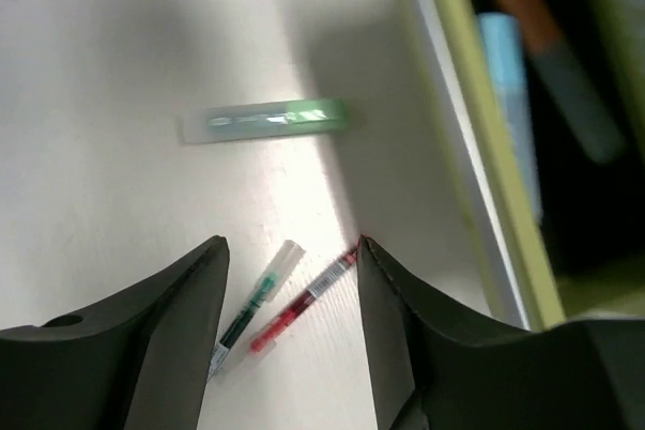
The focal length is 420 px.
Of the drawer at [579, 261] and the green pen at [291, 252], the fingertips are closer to the green pen.
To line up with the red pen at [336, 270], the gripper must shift right.
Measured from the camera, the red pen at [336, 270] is 29.5 cm away.
